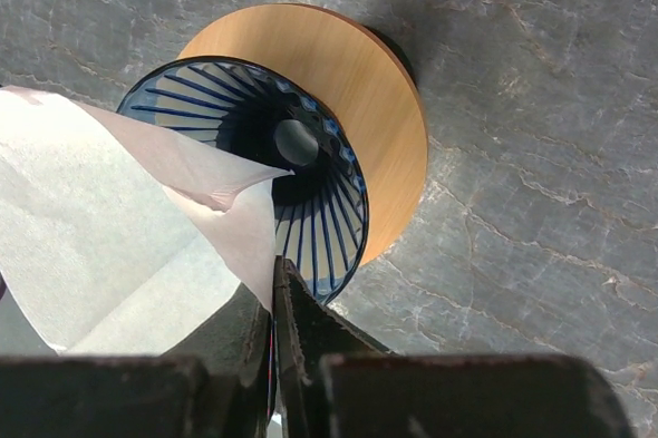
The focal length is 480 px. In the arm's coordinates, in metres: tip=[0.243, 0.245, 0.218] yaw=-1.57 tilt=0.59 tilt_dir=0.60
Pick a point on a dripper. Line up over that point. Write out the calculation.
Dripper: pixel (330, 210)
Spot straight below the gripper: (322, 202)
Gap right in the picture ≈ 0.004 m
Gap up in the picture ≈ -0.001 m
Picture right, in the arm's axes = (cos(yaw), sin(yaw)) = (cos(-1.57), sin(-1.57)) = (0.001, -1.000)
Picture up, in the arm's axes = (-sin(yaw), cos(yaw)) = (1.000, 0.001)
Move = gap right × picture right + gap up × picture up = 0.004 × (0.001, -1.000) + (-0.001) × (1.000, 0.001) = (-0.001, -0.004) m
Goal = tip + move = (0.243, 0.245) + (-0.001, -0.004) = (0.242, 0.241) m
Length of the move = √((-0.001)² + (-0.004)²) = 0.004 m
Lined up before moving (within 0.02 m)? 0.004 < 0.02, so yes
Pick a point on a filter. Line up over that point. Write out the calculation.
Filter: pixel (109, 221)
Spot straight below the gripper: (322, 202)
Gap right in the picture ≈ -0.048 m
Gap up in the picture ≈ 0.014 m, ignoring height (the point only appears below the landing spot because of the viewpoint)
Picture right, in the arm's axes = (cos(yaw), sin(yaw)) = (cos(-1.57), sin(-1.57)) = (0.001, -1.000)
Picture up, in the arm's axes = (-sin(yaw), cos(yaw)) = (1.000, 0.001)
Move = gap right × picture right + gap up × picture up = -0.048 × (0.001, -1.000) + 0.014 × (1.000, 0.001) = (0.014, 0.048) m
Goal = tip + move = (0.243, 0.245) + (0.014, 0.048) = (0.257, 0.293) m
Length of the move = √(0.014² + 0.048²) = 0.050 m
Lined up before moving (within 0.02 m)? 0.050 ≥ 0.02, so no
